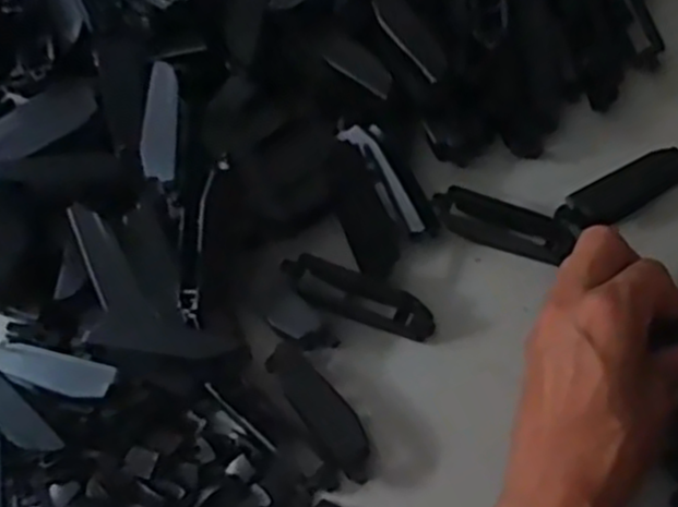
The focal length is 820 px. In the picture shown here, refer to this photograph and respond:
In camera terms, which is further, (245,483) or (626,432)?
(245,483)

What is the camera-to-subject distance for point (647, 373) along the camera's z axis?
31.2 centimetres

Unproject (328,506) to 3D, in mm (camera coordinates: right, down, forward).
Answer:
(-5, 113, 358)

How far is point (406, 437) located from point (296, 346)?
68 millimetres

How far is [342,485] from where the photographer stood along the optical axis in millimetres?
361

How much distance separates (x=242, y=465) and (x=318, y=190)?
13.8 cm

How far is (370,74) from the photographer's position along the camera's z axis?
0.431 meters

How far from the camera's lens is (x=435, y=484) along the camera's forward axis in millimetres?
353

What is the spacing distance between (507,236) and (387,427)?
11.3 cm

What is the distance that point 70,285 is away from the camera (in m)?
0.415

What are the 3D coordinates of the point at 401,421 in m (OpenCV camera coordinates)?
(0.029, 0.078, 0.372)

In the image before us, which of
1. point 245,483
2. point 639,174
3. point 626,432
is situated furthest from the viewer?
point 639,174

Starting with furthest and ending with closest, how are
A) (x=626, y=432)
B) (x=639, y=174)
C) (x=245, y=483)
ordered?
(x=639, y=174) > (x=245, y=483) > (x=626, y=432)

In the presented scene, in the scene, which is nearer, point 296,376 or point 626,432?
point 626,432

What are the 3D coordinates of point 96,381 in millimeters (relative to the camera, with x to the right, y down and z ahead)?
(-107, 59, 385)

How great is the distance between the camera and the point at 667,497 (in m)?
0.324

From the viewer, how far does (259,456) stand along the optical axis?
1.199 ft

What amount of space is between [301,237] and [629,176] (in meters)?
0.166

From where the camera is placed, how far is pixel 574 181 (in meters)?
0.415

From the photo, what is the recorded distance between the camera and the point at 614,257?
0.344 meters

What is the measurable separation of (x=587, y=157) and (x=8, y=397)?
304 mm

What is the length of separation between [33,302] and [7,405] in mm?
51

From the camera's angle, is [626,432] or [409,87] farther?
[409,87]
